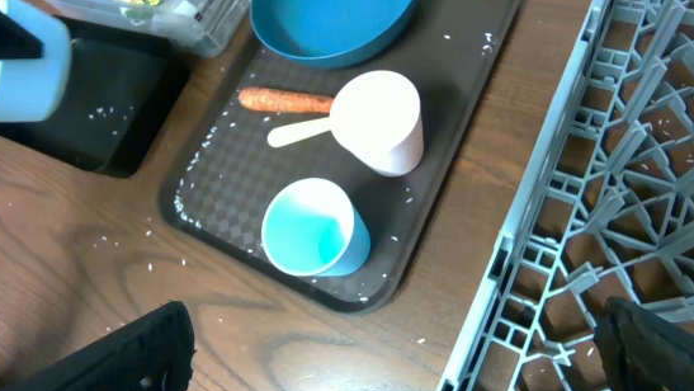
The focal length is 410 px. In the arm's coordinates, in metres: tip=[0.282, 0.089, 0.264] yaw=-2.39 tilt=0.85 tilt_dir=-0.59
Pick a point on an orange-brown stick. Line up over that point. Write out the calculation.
Orange-brown stick: at (265, 99)
Spot straight below the gripper: (458, 347)
Gap right in the picture ≈ -0.200 m
Gap up in the picture ≈ 0.252 m
Picture right, in the arm's axes = (cos(yaw), sin(yaw)) = (cos(-2.39), sin(-2.39)) = (-0.731, -0.683)
Picture up, in the arm's axes = (-sin(yaw), cos(yaw)) = (0.683, -0.731)
Move = gap right × picture right + gap up × picture up = -0.200 × (-0.731, -0.683) + 0.252 × (0.683, -0.731) = (0.318, -0.048) m
Target = tip + move = (0.282, 0.089) + (0.318, -0.048) = (0.600, 0.041) m
Distance to move = √(0.318² + (-0.048)²) = 0.322 m
Lined up before the move (within 0.02 m)? 0.322 ≥ 0.02, so no
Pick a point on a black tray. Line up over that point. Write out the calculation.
Black tray: at (231, 173)
Spot straight below the gripper: (458, 347)
Gap right in the picture ≈ -0.250 m
Gap up in the picture ≈ 0.181 m
Picture right, in the arm's axes = (cos(yaw), sin(yaw)) = (cos(-2.39), sin(-2.39)) = (-0.731, -0.683)
Picture up, in the arm's axes = (-sin(yaw), cos(yaw)) = (0.683, -0.731)
Move = gap right × picture right + gap up × picture up = -0.250 × (-0.731, -0.683) + 0.181 × (0.683, -0.731) = (0.306, 0.038) m
Target = tip + move = (0.282, 0.089) + (0.306, 0.038) = (0.588, 0.127) m
Distance to move = √(0.306² + 0.038²) = 0.308 m
Lined up before the move (within 0.02 m)? 0.308 ≥ 0.02, so no
